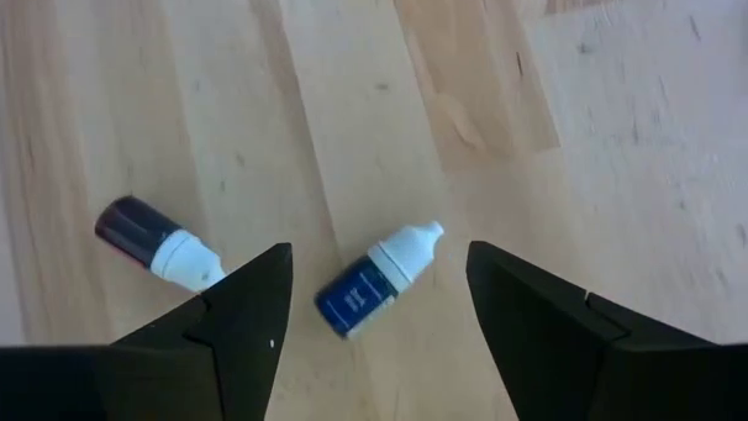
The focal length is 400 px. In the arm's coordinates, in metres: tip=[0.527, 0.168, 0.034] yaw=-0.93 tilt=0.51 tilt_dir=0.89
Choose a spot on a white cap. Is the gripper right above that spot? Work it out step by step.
White cap: pixel (400, 254)
Spot straight below the gripper: (391, 263)
Gap right in the picture ≈ 0.003 m
Gap up in the picture ≈ 0.003 m
Picture right, in the arm's axes = (cos(yaw), sin(yaw)) = (cos(-0.93), sin(-0.93)) = (0.598, -0.802)
Picture up, in the arm's axes = (-sin(yaw), cos(yaw)) = (0.802, 0.598)
Move = gap right × picture right + gap up × picture up = 0.003 × (0.598, -0.802) + 0.003 × (0.802, 0.598) = (0.004, -0.001) m
New position = tip + move = (0.527, 0.168) + (0.004, -0.001) = (0.531, 0.167) m
Length of the move = √(0.004² + (-0.001)²) = 0.004 m
Lined up (within 0.02 m)? 0.004 < 0.02, so yes
